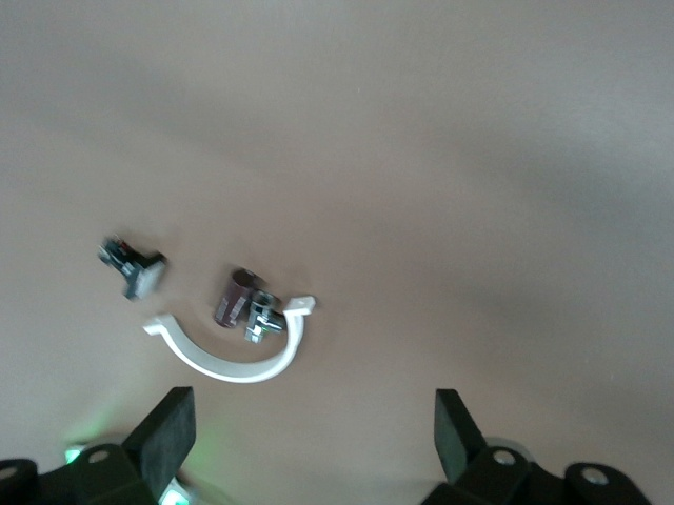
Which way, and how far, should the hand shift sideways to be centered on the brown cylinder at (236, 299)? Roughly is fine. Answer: For the fingers to line up with the brown cylinder at (236, 299), the hand should shift 10 cm left.
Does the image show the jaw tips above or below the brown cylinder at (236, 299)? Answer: The jaw tips appear below the brown cylinder at (236, 299) in the image.
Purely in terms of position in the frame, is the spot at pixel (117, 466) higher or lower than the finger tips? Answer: In the frame, the spot at pixel (117, 466) appears lower than the finger tips.
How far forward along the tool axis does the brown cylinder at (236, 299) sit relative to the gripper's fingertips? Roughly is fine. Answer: For the fingertips to be even with the brown cylinder at (236, 299), the arm must advance 25 cm.
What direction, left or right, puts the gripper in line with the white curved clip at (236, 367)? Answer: The lateral correction needed for the white curved clip at (236, 367) is to the left.
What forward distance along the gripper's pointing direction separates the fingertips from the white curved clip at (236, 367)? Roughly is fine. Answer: The approach-axis offset between the TCP and the white curved clip at (236, 367) is 31 cm.
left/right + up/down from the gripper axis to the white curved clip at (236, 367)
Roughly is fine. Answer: Aligning the claw with the white curved clip at (236, 367) in the end effector's frame takes 11 cm left and 10 cm down.
